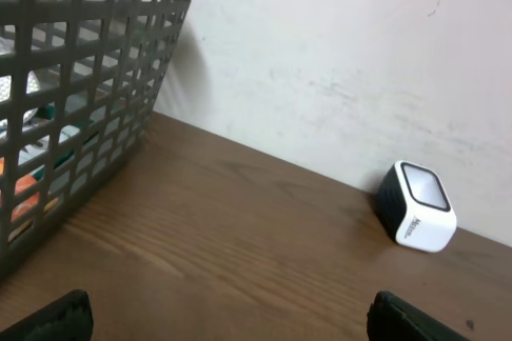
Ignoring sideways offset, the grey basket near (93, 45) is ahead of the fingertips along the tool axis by 16.9 cm.
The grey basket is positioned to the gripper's left.
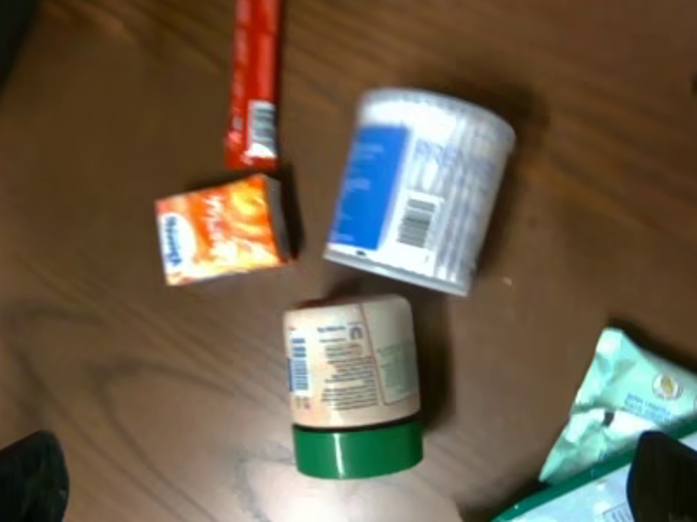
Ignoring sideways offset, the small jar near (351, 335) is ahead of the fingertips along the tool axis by 15.6 cm.
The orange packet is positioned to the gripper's left.
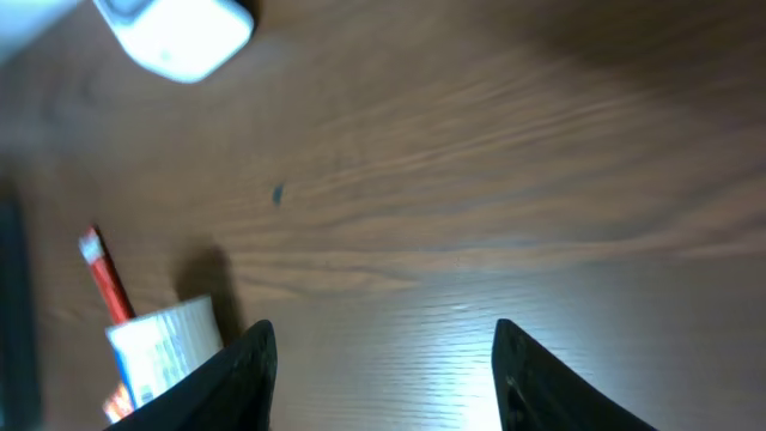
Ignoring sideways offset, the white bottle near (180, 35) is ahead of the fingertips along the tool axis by 24.4 cm.
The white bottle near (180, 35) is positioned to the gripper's left.
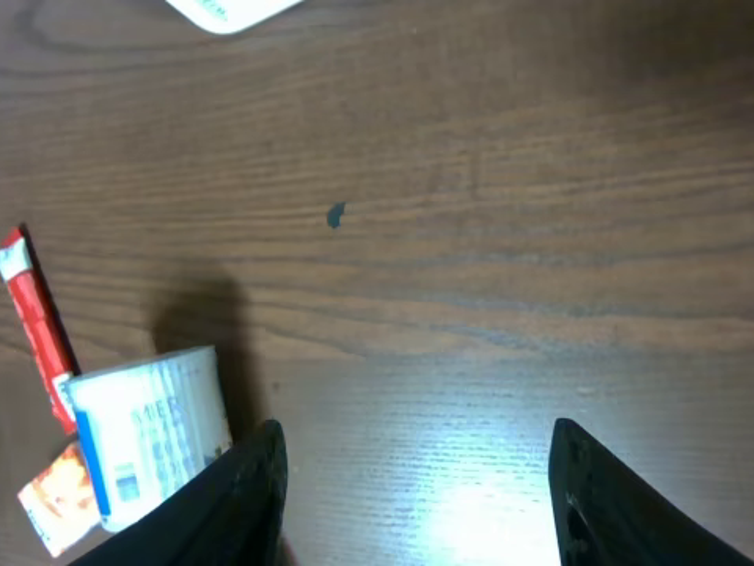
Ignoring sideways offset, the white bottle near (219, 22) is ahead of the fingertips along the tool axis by 26.1 cm.
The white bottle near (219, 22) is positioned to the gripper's left.
